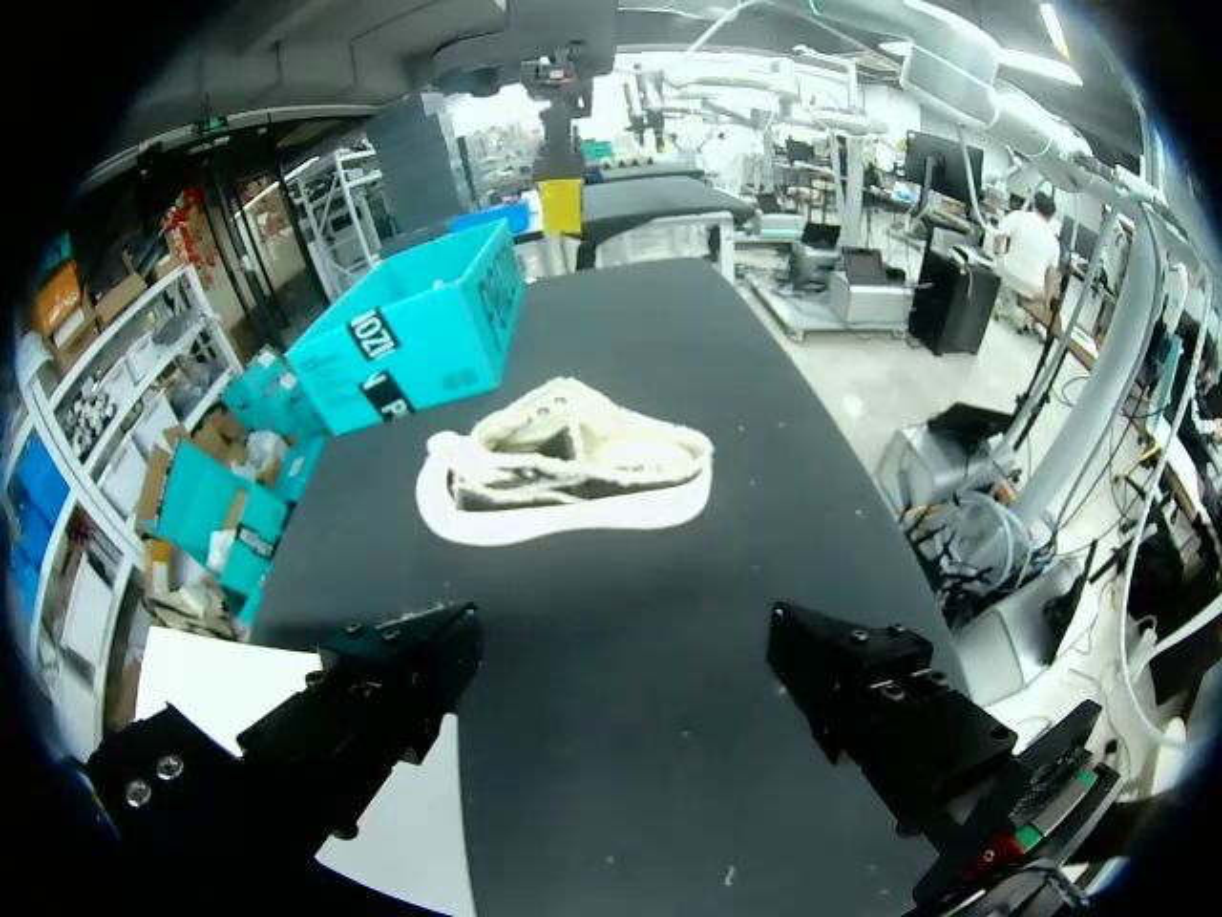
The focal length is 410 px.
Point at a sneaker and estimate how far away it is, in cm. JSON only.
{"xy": [625, 482], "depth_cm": 29.2}
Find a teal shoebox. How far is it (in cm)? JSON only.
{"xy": [413, 339], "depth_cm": 42.4}
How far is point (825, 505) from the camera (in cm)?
32.1
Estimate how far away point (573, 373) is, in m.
0.505
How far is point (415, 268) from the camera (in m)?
0.686
